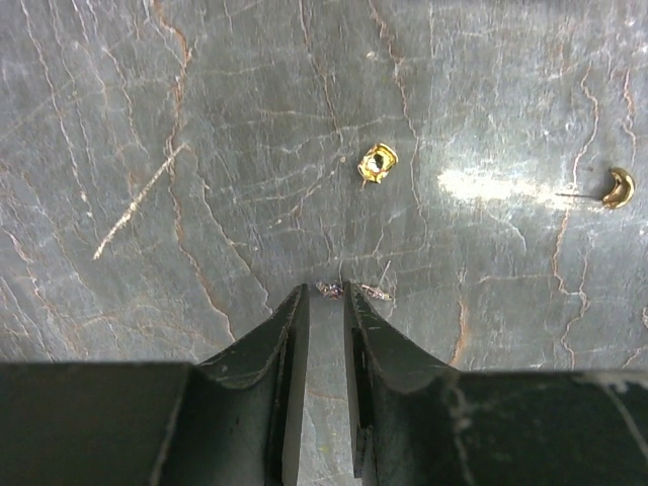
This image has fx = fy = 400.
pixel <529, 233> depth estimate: 5.3 inches.
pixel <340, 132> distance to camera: 5.2 inches.
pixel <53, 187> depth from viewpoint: 6.1 inches.
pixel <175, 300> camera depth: 6.5 inches.
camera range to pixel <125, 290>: 6.6 inches.
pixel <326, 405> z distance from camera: 6.9 inches.
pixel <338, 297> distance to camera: 6.1 inches.
